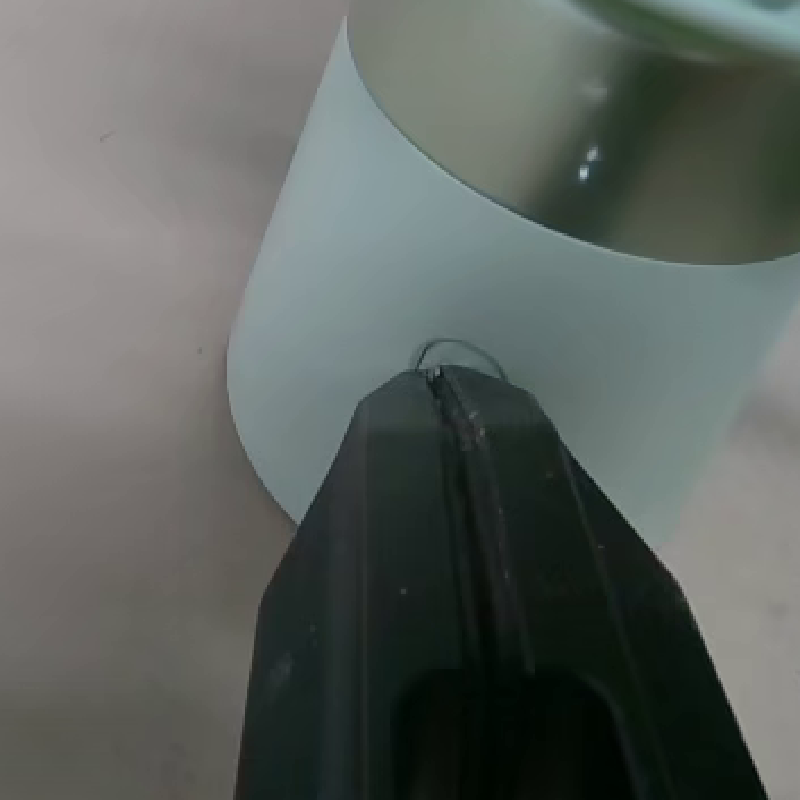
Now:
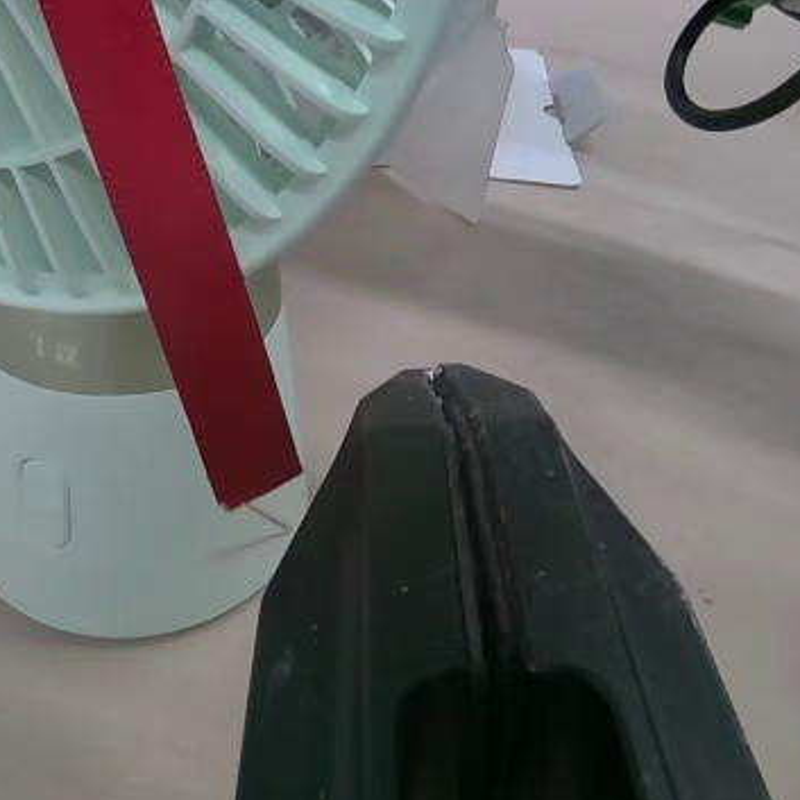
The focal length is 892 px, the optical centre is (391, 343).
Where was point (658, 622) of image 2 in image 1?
on the gripper
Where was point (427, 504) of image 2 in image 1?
on the gripper
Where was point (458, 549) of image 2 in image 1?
on the gripper
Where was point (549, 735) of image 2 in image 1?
on the gripper
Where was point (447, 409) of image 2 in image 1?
on the gripper
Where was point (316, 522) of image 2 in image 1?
on the gripper
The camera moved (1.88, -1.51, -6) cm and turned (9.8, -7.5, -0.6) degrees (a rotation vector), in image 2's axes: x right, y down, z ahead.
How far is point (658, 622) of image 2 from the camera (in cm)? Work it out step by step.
In image 1: it moves with the camera, so can't triangulate
Estimated depth ~ 6.2 cm
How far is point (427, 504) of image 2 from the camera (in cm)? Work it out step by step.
In image 1: it moves with the camera, so can't triangulate
Estimated depth ~ 6.8 cm
